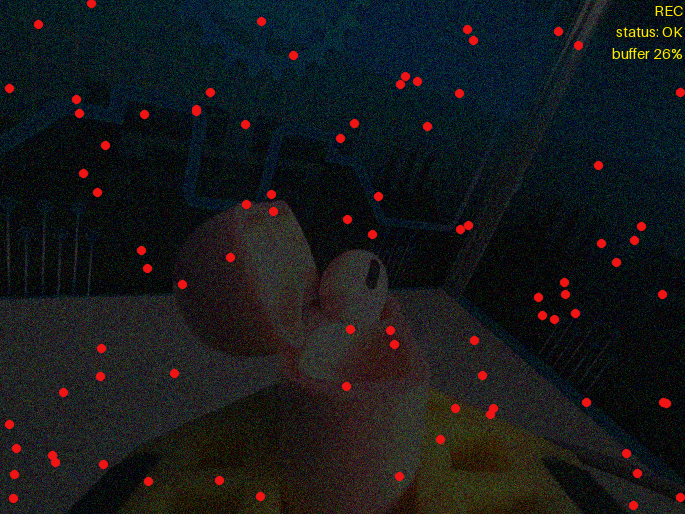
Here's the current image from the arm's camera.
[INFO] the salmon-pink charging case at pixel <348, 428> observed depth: 49 mm.
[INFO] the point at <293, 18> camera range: 565 mm.
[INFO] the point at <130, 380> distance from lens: 485 mm.
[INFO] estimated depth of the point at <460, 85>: 758 mm.
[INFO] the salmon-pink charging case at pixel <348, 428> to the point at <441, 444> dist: 21 mm.
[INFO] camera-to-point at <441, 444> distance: 62 mm.
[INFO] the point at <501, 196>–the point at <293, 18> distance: 591 mm.
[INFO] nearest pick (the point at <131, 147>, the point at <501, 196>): The point at <131, 147>.
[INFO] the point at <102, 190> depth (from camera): 553 mm.
